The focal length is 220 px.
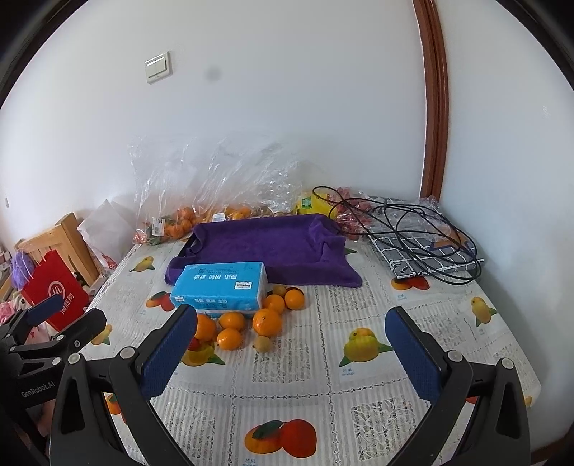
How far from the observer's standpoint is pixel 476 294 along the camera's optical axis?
12.29 inches

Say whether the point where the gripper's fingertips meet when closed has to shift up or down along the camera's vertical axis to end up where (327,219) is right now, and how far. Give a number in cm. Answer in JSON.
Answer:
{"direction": "up", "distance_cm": 9.4}

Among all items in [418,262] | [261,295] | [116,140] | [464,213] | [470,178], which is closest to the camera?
[261,295]

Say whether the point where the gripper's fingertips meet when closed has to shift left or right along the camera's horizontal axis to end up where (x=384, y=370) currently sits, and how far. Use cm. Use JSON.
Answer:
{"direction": "right", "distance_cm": 12.4}

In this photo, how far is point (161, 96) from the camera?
486mm

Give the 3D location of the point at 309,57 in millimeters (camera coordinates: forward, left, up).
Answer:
(452, -53, 515)

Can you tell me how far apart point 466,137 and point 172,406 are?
0.842 metres

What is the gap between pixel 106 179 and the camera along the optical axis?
61.4 cm

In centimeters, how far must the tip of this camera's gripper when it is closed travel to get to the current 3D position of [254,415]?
19.9

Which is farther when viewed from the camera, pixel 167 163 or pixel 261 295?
pixel 167 163

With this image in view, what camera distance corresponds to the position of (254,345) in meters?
0.288

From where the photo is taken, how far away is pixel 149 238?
1.837 ft

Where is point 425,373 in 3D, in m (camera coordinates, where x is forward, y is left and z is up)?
(0.062, -0.051, -0.049)

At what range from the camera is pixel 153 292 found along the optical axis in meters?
0.413

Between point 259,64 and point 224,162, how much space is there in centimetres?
30.7

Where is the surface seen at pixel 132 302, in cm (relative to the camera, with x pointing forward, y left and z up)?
(38.8, 35.0, -13.0)

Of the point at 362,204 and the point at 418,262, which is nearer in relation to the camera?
the point at 418,262

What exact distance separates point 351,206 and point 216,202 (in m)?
0.368

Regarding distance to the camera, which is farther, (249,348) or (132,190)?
(132,190)

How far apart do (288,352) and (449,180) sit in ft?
2.145

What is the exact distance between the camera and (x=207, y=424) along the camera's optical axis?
0.194 metres

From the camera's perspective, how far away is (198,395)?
230 millimetres

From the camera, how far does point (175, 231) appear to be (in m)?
0.590

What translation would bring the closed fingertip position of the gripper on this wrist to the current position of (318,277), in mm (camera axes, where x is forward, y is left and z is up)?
(269, -50, -25)

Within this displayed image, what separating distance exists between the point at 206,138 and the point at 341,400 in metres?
0.697

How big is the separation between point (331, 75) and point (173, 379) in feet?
2.520

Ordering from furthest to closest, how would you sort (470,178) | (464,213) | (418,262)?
(464,213)
(470,178)
(418,262)
